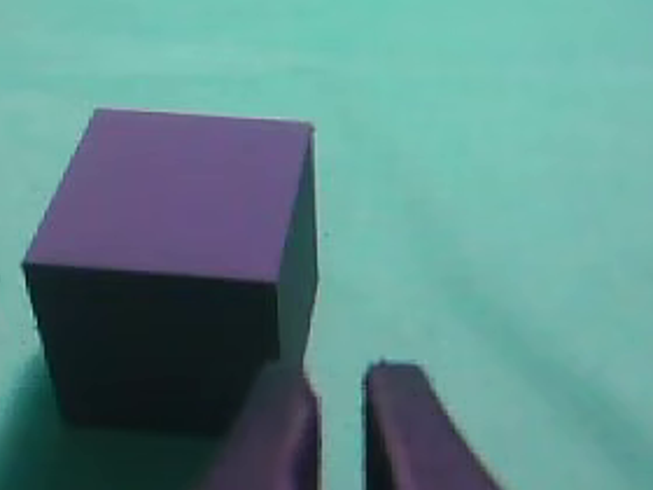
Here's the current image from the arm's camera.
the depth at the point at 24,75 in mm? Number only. 389
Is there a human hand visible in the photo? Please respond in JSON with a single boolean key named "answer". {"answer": false}
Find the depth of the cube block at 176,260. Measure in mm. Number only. 247
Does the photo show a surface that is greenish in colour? Yes, it does.
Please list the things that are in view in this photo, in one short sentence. A purple cube, a green surface and the two fingers of a gripper are in view.
